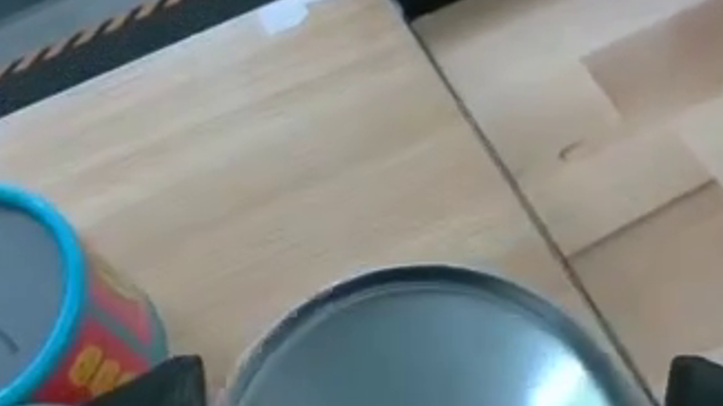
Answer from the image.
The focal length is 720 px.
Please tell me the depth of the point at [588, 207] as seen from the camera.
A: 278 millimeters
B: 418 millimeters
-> A
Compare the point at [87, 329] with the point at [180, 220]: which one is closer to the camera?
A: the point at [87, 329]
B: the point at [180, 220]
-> A
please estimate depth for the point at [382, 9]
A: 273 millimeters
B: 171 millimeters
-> A
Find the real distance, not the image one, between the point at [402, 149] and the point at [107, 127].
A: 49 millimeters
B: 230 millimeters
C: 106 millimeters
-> C
